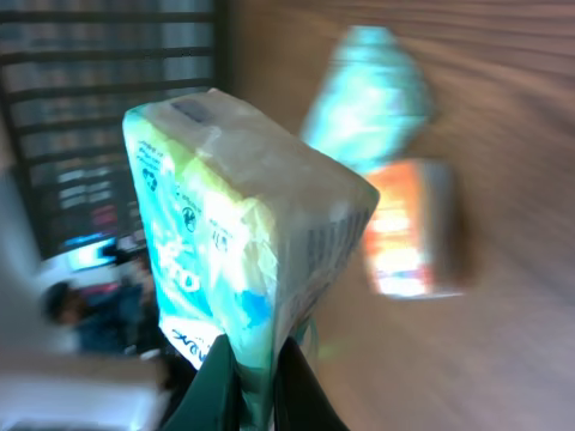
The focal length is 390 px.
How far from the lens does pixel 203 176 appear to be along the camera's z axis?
8.0cm

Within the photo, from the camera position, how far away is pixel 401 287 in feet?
0.743

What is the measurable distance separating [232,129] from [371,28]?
18.3 cm

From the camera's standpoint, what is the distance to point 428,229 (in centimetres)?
20.5

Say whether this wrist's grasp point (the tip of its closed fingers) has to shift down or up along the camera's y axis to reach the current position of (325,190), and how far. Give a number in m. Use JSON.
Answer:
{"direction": "up", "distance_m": 0.040}

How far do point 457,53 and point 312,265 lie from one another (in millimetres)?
167

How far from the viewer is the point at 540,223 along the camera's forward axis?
0.572 feet

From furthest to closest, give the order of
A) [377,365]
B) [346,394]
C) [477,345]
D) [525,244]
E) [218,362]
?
[346,394] → [377,365] → [477,345] → [525,244] → [218,362]

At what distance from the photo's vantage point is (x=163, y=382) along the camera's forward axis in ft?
1.239

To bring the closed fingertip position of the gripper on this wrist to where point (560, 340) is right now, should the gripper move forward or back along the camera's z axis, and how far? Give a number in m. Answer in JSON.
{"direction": "forward", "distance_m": 0.081}

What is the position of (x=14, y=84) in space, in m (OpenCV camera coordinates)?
(-0.271, -0.131, 0.369)

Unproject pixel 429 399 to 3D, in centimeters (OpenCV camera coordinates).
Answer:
(9.2, 12.0, 25.7)

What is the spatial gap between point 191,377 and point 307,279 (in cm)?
35.8

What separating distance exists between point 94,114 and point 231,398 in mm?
439

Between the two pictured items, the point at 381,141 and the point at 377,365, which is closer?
the point at 381,141

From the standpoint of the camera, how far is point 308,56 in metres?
0.323

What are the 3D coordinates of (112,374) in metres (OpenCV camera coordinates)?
(-0.167, 0.151, 0.360)

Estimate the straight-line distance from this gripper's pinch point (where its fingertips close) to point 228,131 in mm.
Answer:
56

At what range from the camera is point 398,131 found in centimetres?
22.2

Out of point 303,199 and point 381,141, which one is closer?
point 303,199

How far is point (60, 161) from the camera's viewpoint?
43.8cm

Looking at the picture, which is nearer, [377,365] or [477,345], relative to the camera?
[477,345]

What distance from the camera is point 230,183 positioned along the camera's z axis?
0.252 feet

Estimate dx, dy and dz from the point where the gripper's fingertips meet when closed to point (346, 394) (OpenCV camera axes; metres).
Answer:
(0.059, 0.128, 0.261)

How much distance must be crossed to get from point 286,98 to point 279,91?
19mm

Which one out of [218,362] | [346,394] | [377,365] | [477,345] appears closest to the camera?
[218,362]

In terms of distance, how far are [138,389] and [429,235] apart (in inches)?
12.31
